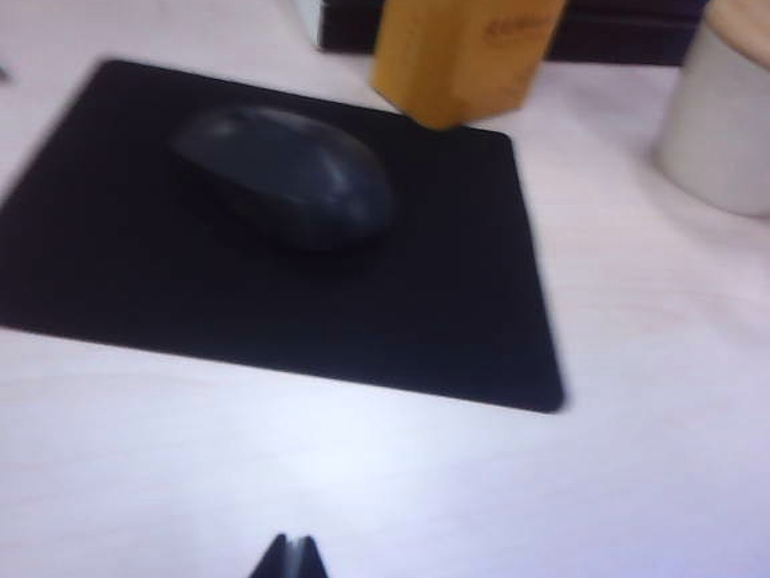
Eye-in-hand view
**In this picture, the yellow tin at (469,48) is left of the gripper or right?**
right

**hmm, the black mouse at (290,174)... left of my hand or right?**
left

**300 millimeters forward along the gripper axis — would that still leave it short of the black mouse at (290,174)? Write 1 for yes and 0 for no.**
0

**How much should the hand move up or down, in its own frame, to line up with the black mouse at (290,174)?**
10 millimeters up

